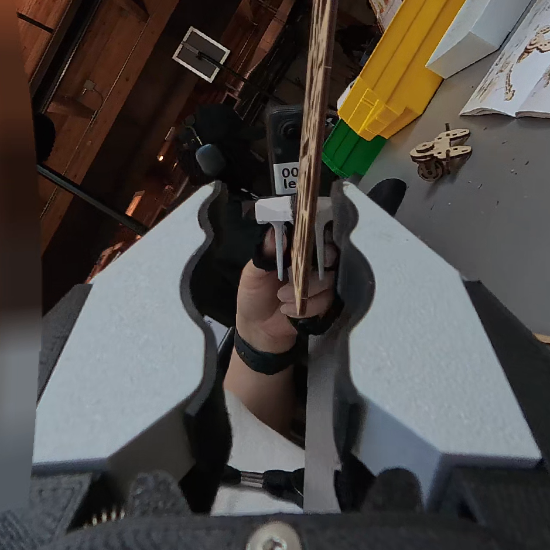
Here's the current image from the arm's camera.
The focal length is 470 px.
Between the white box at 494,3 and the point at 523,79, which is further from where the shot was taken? The more distant is the white box at 494,3.
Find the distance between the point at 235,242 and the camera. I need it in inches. About 46.0 in from the camera.
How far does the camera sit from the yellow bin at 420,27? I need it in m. 0.605 m from the camera.
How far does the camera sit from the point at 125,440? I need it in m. Approximately 0.068 m.
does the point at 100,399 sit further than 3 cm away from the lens yes
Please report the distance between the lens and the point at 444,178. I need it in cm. Depth: 37.6 cm.
